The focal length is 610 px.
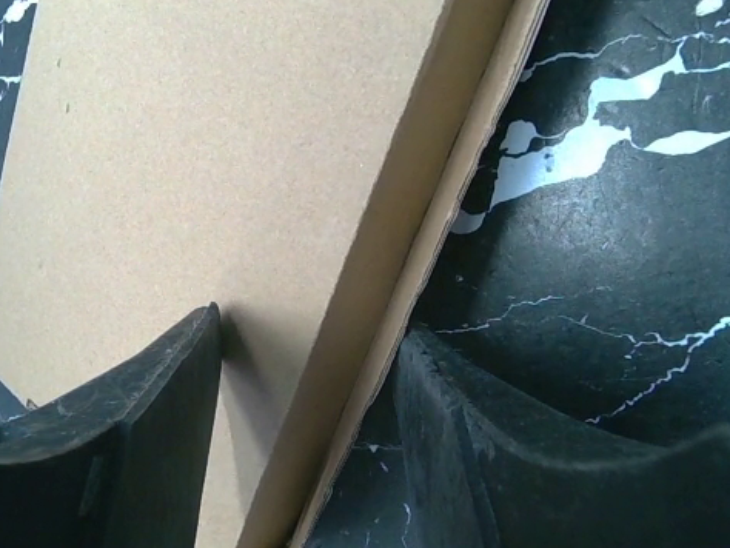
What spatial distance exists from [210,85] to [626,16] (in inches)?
3.67

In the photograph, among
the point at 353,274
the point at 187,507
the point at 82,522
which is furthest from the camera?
the point at 353,274

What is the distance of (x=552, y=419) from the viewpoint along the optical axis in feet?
0.28

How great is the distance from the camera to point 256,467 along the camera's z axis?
0.14m

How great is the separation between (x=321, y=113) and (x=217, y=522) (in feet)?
0.34

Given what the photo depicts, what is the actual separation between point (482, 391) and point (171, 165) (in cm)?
9.7

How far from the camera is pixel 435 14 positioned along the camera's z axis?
11.4 cm

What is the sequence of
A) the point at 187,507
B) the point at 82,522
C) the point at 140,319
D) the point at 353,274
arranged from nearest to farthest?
the point at 82,522 → the point at 187,507 → the point at 353,274 → the point at 140,319

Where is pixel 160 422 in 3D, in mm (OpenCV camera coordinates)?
(-31, 23, 90)

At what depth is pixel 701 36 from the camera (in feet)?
0.41

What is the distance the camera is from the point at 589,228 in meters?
0.14

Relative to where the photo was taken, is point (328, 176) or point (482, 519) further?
point (328, 176)

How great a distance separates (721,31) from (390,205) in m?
0.07

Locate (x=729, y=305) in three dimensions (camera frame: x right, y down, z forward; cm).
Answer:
(7.2, 0.6, 12.6)

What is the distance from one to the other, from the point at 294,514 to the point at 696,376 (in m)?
0.10

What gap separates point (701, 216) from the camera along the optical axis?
4.98 inches

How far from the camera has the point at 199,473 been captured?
120mm

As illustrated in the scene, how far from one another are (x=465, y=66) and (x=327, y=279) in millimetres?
53

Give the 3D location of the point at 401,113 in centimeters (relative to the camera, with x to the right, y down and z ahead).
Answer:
(0.7, -3.2, 11.9)

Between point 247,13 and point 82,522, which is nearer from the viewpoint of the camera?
point 82,522

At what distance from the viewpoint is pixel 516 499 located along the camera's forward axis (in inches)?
2.46

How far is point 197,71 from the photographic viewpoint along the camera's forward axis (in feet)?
0.47

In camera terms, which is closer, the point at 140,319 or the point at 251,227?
the point at 251,227
